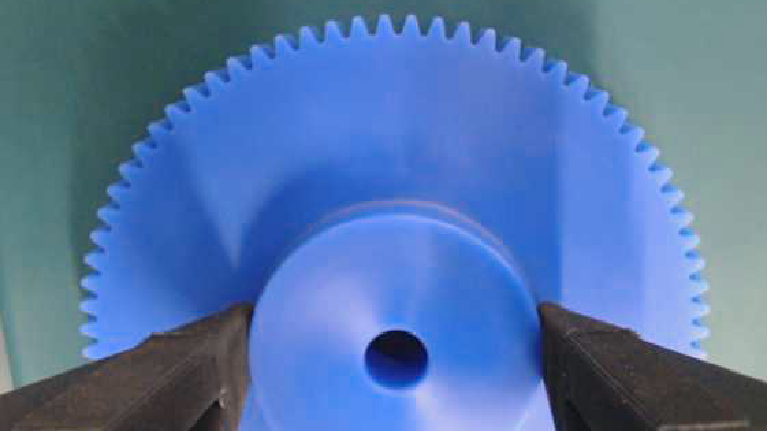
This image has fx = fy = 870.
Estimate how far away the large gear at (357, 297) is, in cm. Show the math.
Physical size ≈ 12.0 cm
Endpoints: (83, 302), (701, 291)
Size in the image = √((701 − 83)² + (302 − 291)²) = 618 px
Depth = focal length × physical size ÷ size in the image = 870 × 12.0 ÷ 618 = 16.9 cm
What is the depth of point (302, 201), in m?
0.16
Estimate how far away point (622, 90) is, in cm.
17.6
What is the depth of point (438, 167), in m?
0.16
